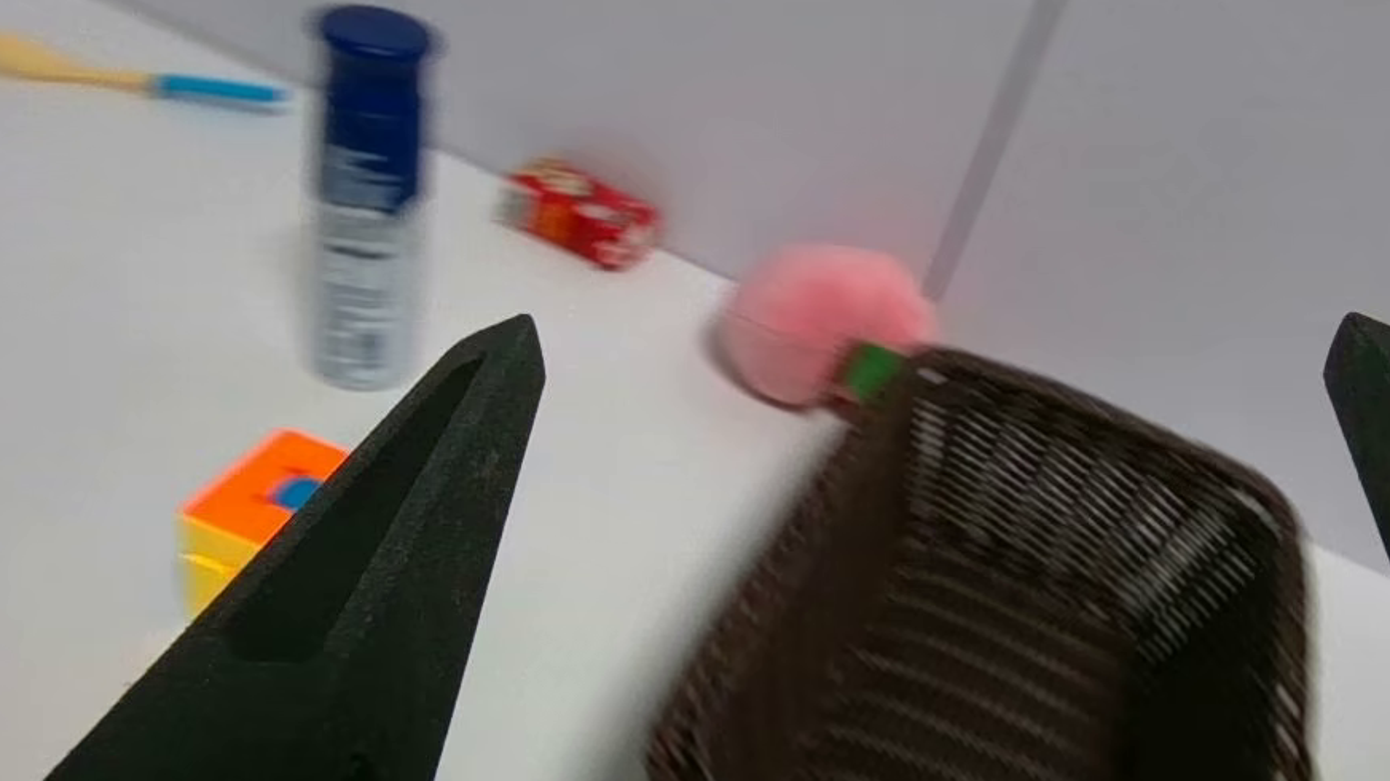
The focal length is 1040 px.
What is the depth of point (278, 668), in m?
0.08
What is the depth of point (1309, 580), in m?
0.42
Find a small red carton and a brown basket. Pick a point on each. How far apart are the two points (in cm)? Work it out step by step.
Small red carton: at (560, 204), depth ≈ 65.5 cm
Brown basket: at (979, 754), depth ≈ 43.8 cm
Offset in the image plane ≈ 36.1 cm
Depth offset = 65.5 - 43.8 = 21.7 cm
Total distance = √(offset in the image plane² + depth offset²) = √(36.1² + 21.7²) = 42.1 cm
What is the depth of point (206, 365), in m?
0.49
